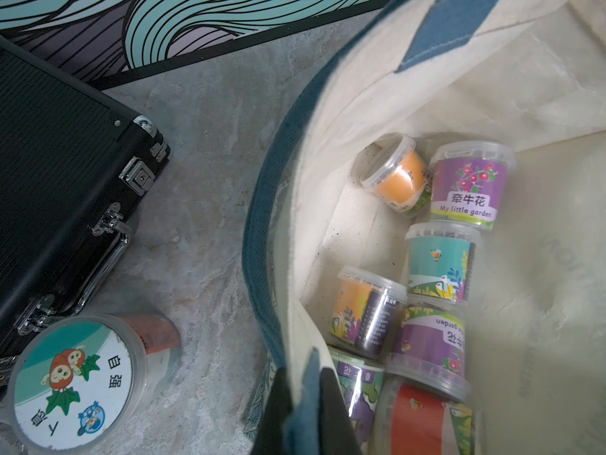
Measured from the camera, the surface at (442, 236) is 24.4 cm away.
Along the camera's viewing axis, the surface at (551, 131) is 20.2 cm out.
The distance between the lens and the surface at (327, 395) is 7.6 cm.
